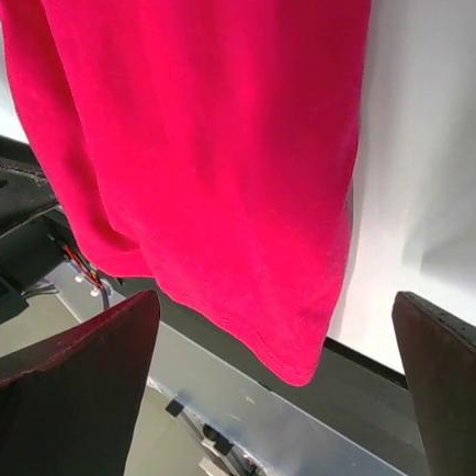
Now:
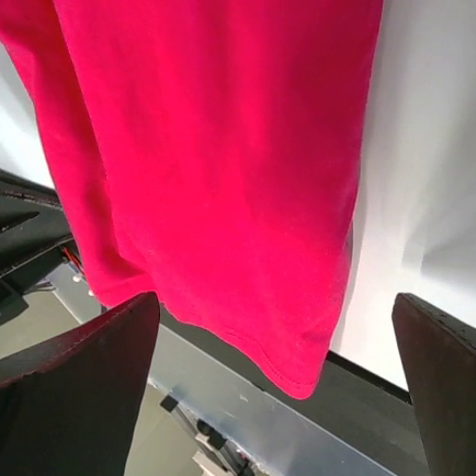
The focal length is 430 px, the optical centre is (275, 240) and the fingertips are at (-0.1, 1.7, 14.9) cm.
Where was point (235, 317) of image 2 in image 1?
[229, 300]
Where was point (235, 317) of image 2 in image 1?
[229, 300]
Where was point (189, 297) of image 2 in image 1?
[180, 276]
